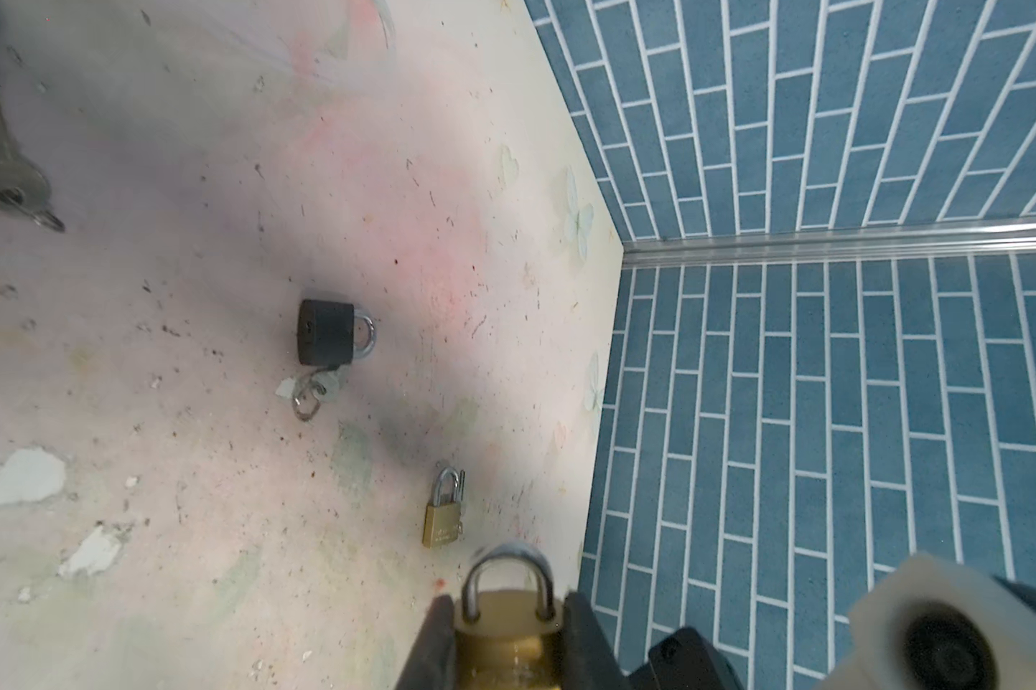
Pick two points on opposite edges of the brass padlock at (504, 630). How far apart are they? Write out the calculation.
Physical span ≈ 1.8 cm
Opposite edges: (455, 630), (561, 630)
Span in pixels = 561 − 455 = 106 px
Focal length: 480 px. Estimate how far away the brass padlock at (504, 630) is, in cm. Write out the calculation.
Depth = focal length × physical span ÷ span in pixels = 480 × 1.8 ÷ 106 = 8.2 cm
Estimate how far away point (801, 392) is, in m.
0.679
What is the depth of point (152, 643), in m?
0.194
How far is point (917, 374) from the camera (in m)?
0.629
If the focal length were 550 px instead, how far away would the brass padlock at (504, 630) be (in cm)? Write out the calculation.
Depth = focal length × physical span ÷ span in pixels = 550 × 1.8 ÷ 106 = 9.3 cm
